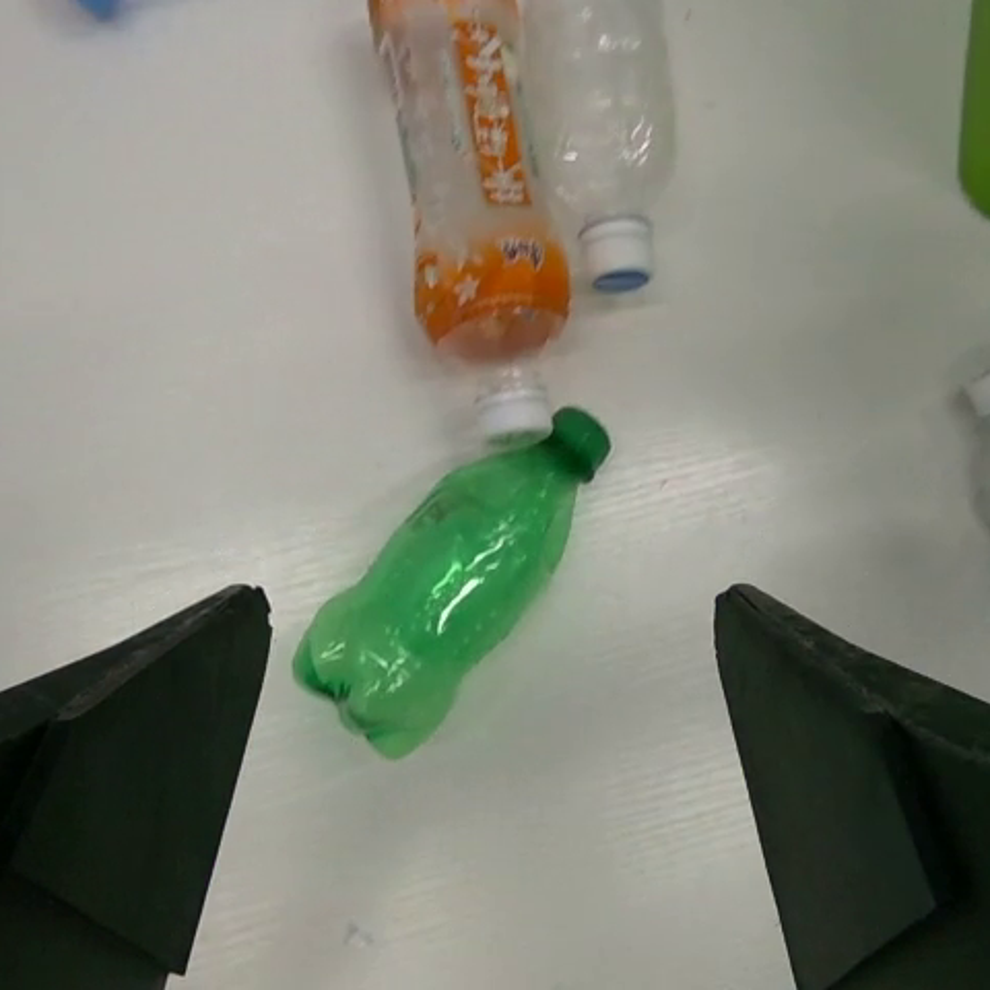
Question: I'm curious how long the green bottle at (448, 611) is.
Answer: Roughly 15.5 centimetres

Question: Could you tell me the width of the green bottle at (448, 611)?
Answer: Roughly 5.8 centimetres

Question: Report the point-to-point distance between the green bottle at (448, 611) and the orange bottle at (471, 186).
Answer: Roughly 16.4 centimetres

